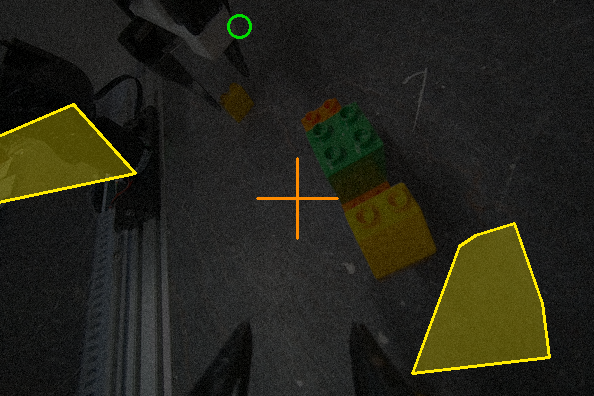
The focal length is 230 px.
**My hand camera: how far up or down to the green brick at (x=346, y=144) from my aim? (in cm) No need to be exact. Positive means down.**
-6

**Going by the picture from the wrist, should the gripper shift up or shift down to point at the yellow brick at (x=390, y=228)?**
up

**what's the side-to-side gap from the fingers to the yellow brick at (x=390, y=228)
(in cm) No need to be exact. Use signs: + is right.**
4

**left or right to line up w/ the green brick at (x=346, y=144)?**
right

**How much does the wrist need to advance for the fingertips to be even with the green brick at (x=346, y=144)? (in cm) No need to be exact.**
6

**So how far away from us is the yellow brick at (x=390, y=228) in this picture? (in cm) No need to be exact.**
11

